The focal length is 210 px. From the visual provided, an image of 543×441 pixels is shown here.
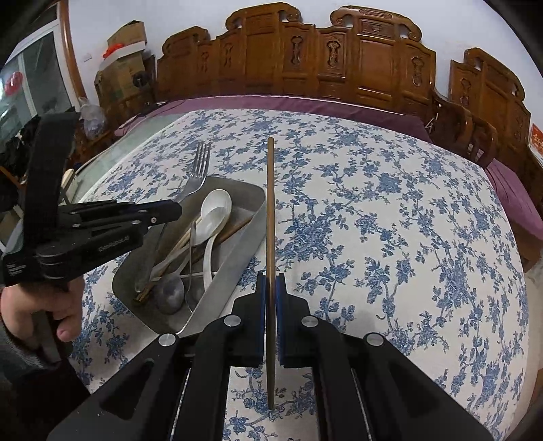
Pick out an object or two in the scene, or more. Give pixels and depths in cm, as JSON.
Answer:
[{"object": "metal spoon", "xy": [170, 292], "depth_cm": 22.5}, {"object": "white spoon", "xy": [214, 210], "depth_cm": 28.1}, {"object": "single brown chopstick", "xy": [270, 204], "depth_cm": 14.8}]

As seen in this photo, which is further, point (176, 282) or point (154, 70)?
point (154, 70)

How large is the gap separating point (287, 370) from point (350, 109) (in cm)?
109.7

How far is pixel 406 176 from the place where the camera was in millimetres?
344

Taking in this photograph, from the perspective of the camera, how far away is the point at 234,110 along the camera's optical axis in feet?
2.075

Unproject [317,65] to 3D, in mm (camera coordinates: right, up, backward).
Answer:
(269, 936, -910)

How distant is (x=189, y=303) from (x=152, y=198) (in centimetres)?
24.1

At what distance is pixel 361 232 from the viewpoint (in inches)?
10.67

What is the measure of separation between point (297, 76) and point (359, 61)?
15.26 inches

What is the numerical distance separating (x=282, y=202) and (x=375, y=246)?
153 millimetres

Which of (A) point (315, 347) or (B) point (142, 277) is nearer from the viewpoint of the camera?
(A) point (315, 347)

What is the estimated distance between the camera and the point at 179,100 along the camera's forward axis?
1.405 meters

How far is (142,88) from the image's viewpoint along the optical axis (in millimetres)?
1245

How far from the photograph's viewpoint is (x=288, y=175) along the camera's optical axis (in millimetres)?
363

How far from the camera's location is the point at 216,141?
1.578 ft

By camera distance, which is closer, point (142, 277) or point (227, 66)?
point (142, 277)

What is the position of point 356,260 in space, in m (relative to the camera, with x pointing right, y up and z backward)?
(0.108, -0.040, -0.245)

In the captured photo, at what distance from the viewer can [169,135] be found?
56.3 cm
